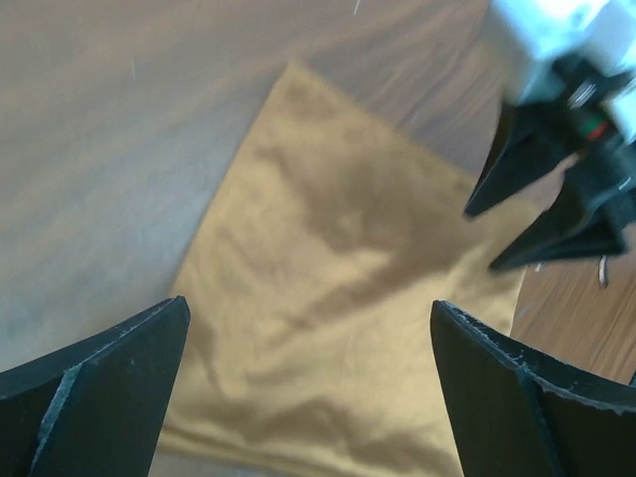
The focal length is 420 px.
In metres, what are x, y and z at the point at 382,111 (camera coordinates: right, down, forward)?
(0.050, -0.098, 0.321)

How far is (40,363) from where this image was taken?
89 millimetres

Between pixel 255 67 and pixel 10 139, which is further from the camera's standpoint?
pixel 255 67

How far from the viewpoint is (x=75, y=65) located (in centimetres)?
23.7

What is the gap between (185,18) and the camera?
0.878 ft

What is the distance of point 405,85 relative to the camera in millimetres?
335

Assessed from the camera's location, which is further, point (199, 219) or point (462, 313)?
point (199, 219)

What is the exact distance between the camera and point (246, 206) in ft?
0.87

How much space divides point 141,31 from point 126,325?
211mm

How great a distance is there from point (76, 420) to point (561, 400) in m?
0.09

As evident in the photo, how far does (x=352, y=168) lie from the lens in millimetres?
302

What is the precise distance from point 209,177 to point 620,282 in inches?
16.40

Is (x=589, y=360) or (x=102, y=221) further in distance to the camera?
(x=589, y=360)

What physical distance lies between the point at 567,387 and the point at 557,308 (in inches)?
13.55

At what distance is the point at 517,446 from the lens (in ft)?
0.27

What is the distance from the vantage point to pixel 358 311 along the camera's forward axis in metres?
0.29

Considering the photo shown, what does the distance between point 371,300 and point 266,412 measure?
0.10 meters

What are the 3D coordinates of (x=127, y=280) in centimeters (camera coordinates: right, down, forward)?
(-10.4, 2.3, 23.1)

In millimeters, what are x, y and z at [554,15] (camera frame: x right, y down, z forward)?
(81, -76, 140)

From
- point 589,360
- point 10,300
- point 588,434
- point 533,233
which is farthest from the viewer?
point 589,360

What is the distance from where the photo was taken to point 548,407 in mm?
69

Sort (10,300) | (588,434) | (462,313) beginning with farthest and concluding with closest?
(10,300), (462,313), (588,434)

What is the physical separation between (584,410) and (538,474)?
21 millimetres
